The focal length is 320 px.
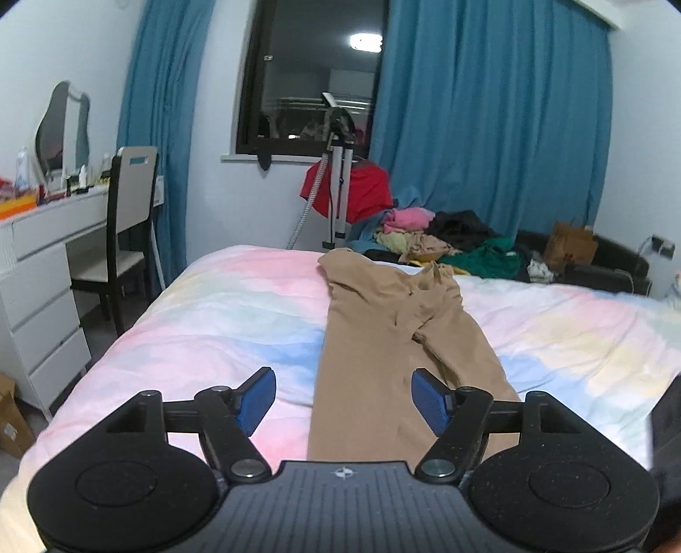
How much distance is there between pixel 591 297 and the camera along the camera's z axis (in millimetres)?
732

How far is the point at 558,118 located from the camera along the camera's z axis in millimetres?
1487

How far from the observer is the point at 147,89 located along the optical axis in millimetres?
1393

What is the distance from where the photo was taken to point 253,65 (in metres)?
1.597

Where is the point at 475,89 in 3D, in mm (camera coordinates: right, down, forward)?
(756, -1074, 1497)

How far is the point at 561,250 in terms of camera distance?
153.8 cm

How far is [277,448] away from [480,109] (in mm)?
1869

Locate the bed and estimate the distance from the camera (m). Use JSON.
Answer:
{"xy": [211, 314], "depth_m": 0.482}

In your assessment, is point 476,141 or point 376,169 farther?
point 476,141

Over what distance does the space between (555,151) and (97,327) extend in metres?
2.859

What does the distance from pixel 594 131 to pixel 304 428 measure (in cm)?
237.9

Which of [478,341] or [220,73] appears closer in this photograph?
[478,341]

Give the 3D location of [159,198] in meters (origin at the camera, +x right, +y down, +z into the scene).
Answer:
(-0.985, -0.440, 1.533)

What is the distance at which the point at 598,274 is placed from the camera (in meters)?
1.099

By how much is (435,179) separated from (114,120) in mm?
1909

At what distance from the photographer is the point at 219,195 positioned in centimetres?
176.3

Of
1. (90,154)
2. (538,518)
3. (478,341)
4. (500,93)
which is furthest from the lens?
(500,93)

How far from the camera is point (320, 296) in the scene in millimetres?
594
